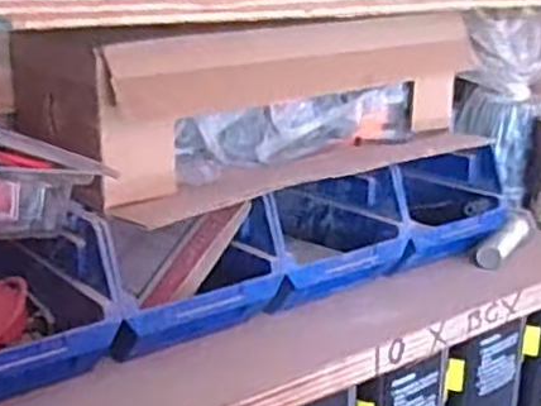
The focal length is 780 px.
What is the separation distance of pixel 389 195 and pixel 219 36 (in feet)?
0.481

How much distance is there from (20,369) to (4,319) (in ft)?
0.223

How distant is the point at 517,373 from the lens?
0.601 m

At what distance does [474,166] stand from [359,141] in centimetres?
9.2

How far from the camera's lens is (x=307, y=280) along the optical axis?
44.3cm

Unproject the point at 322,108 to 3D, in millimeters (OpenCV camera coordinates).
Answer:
(33, -59, 496)

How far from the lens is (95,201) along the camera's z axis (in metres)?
0.402

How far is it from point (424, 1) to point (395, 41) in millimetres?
120

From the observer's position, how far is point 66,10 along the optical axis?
0.910 feet

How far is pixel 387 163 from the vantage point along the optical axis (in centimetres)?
48.5

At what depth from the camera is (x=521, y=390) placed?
2.012ft

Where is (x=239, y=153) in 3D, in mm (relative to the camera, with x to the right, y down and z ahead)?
(-18, -29, 465)

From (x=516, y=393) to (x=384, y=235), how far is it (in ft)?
0.661

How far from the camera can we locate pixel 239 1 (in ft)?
1.057

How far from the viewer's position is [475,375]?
565 millimetres

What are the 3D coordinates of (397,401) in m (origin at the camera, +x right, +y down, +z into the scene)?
(0.084, 0.132, 0.514)

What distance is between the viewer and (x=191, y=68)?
1.359 ft
